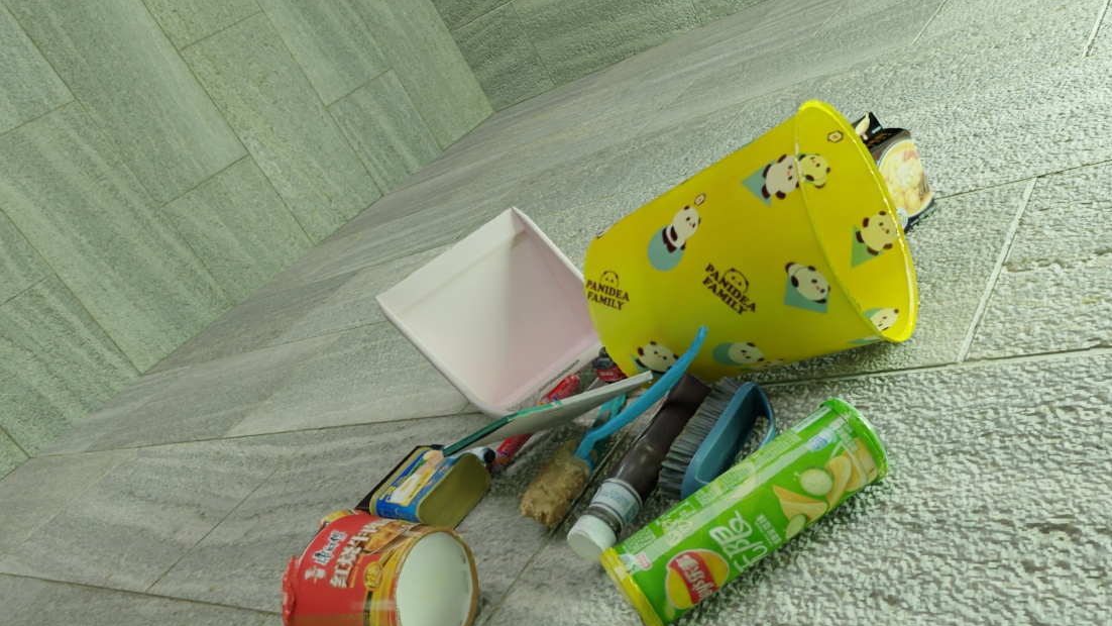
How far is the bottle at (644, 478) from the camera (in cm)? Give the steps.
Opposite edges: (704, 382), (576, 553)
Real size across the line of sight ≈ 18.8 cm
Apparent size = √((704 - 576)² + (553 - 382)²) = 214 px
Focal length ≈ 930 px
Distance = focal length · real size / apparent size = 930 · 18.8 / 214 = 81.7 cm
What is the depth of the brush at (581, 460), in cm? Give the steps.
Opposite edges: (705, 326), (540, 523)
Real size across the line of sight ≈ 23.1 cm
Apparent size = √((705 - 540)² + (523 - 326)²) = 257 px
Distance = focal length · real size / apparent size = 930 · 23.1 / 257 = 83.6 cm
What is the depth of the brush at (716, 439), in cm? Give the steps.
Opposite edges: (657, 483), (771, 405)
Real size across the line of sight ≈ 11.8 cm
Apparent size = √((771 - 657)² + (483 - 405)²) = 138 px
Distance = focal length · real size / apparent size = 930 · 11.8 / 138 = 79.5 cm
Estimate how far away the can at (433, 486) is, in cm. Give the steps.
Opposite edges: (359, 506), (490, 476)
Real size across the line of sight ≈ 14.2 cm
Apparent size = √((490 - 359)² + (506 - 476)²) = 134 px
Distance = focal length · real size / apparent size = 930 · 14.2 / 134 = 98.6 cm
